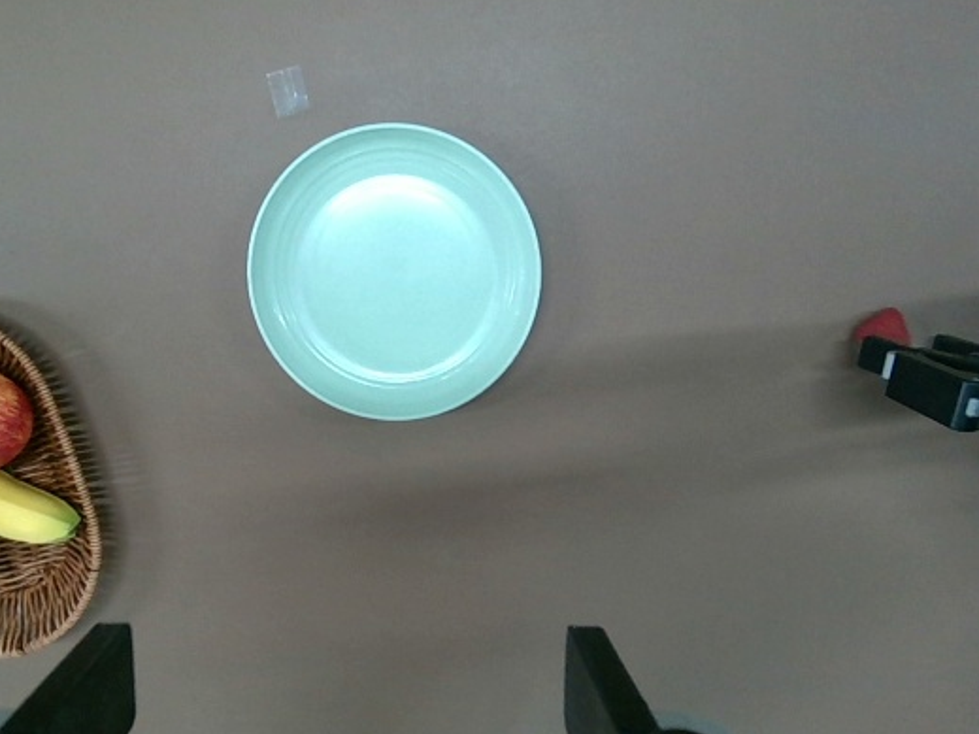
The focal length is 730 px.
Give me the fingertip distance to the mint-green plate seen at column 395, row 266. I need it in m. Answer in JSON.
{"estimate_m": 0.365}
